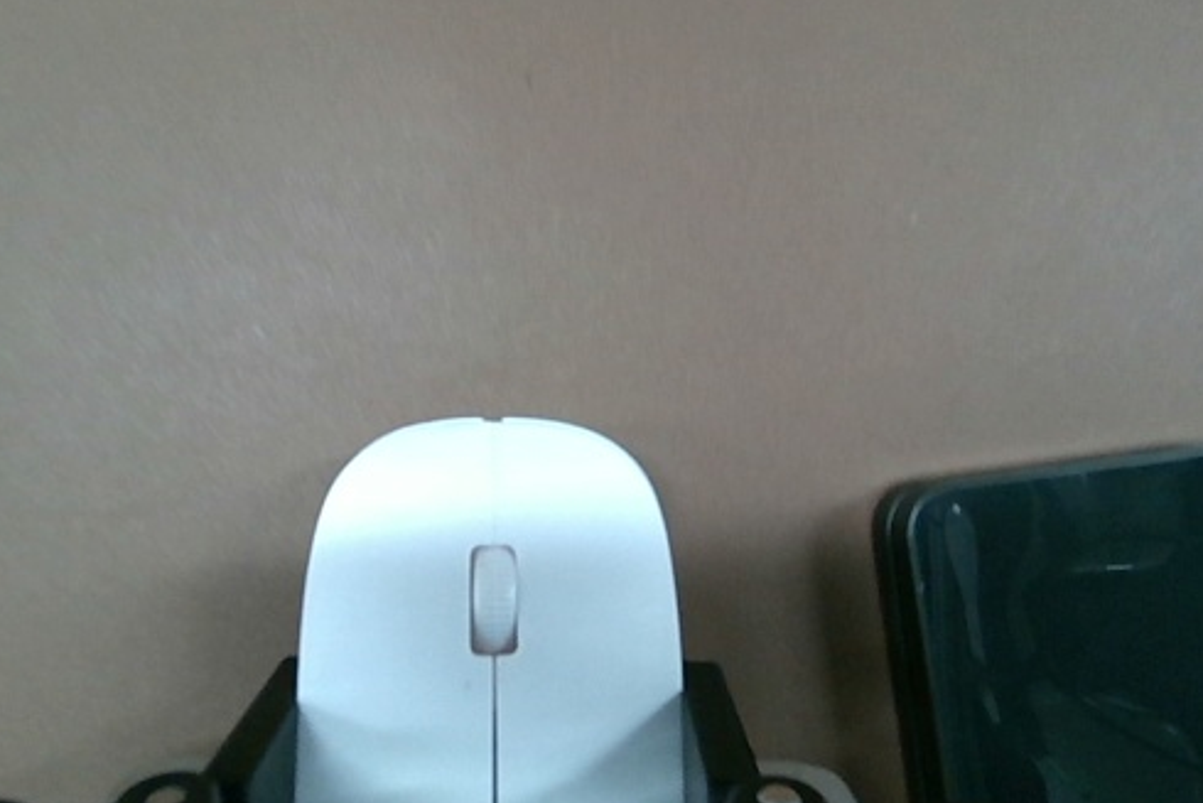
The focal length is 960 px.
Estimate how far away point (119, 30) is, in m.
0.175
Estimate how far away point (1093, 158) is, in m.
0.191
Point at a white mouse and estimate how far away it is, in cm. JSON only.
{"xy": [487, 779], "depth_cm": 13.4}
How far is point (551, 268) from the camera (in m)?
0.178
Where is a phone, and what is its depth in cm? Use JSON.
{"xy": [1103, 651], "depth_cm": 16.6}
